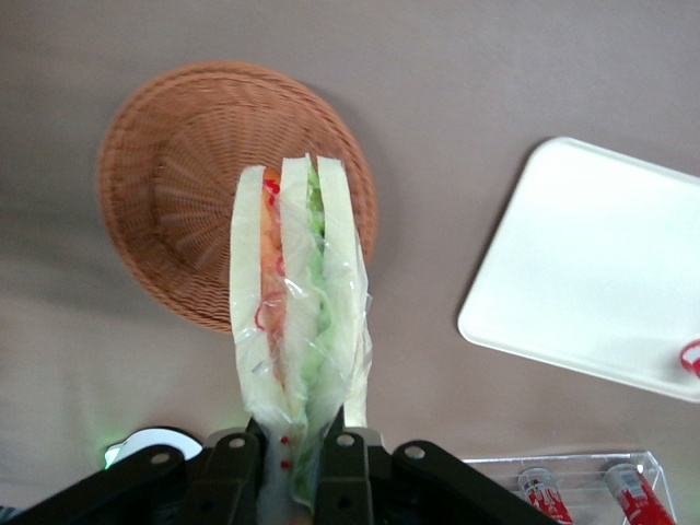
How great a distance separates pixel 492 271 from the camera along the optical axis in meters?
0.509

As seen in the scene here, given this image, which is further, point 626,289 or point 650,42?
point 626,289

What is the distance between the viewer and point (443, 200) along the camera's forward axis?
48.1 centimetres

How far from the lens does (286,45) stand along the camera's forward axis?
42.3 cm

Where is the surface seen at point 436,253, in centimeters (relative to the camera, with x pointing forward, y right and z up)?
(50.8, 10.0, 1.8)

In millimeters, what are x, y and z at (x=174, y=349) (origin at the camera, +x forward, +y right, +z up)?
(589, -249, -113)

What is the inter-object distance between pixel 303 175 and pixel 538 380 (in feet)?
1.778

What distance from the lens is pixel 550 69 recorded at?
42.0cm

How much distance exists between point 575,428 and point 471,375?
18.2 centimetres

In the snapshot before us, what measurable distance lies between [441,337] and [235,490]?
1.612 ft

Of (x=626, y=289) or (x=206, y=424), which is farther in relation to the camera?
(x=206, y=424)

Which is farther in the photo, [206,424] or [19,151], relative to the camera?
[206,424]

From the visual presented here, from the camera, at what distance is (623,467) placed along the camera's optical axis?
623 mm

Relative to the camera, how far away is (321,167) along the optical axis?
150 millimetres

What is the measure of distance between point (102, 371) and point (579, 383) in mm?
674

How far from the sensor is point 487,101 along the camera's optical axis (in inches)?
17.13

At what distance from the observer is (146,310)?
22.22 inches

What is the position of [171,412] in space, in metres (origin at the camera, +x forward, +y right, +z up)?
(0.638, -0.275, -0.219)

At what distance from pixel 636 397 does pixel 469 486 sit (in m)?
0.620

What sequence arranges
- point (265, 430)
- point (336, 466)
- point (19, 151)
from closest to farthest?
point (336, 466), point (265, 430), point (19, 151)

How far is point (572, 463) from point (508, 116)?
20.57 inches

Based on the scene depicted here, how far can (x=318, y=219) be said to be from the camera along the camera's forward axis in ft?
0.461

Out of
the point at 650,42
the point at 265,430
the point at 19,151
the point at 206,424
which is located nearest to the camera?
the point at 265,430
